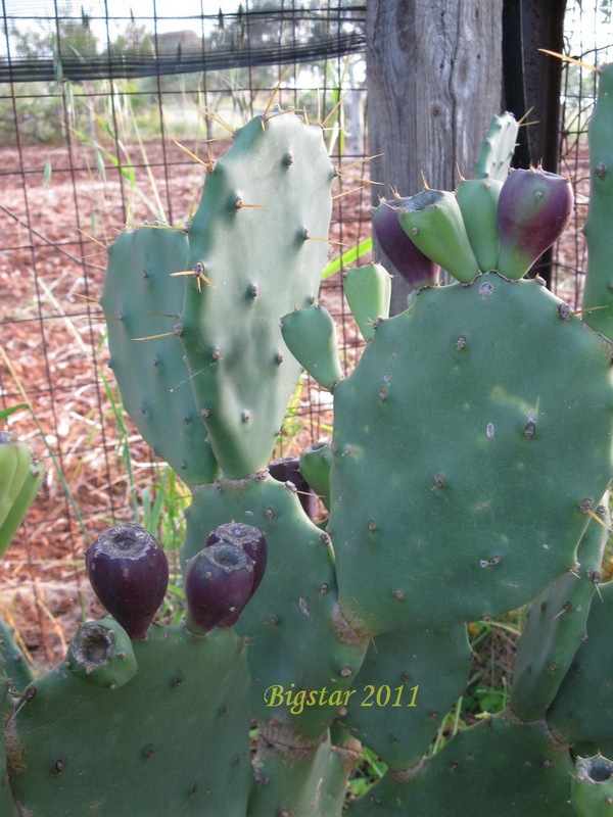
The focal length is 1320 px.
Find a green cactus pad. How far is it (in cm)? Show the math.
Position in the image: (253, 280)
Edge pixels: (226, 476), (281, 111)
Span in the image = √((281 − 226)² + (476 − 111)²) = 369 px
Real span ≈ 23.0 cm
Distance from the camera = focal length × real span / span in the image = 1320 × 23.0 / 369 = 82.3 cm
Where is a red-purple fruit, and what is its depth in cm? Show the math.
Position in the image: (530, 218)
Edge pixels: (508, 277), (548, 172)
Span in the image = √((548 − 508)² + (277 − 172)²) = 112 px
Real span ≈ 5.6 cm
Distance from the camera = focal length × real span / span in the image = 1320 × 5.6 / 112 = 66.0 cm
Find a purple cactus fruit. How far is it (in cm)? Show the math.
Position in the image: (129, 575)
Edge pixels: (118, 525), (142, 639)
Span in the image = √((142 − 118)² + (639 − 525)²) = 116 px
Real span ≈ 5.5 cm
Distance from the camera = focal length × real span / span in the image = 1320 × 5.5 / 116 = 62.6 cm
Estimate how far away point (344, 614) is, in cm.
76.0
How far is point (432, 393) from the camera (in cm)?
68.6
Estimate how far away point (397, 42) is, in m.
1.02
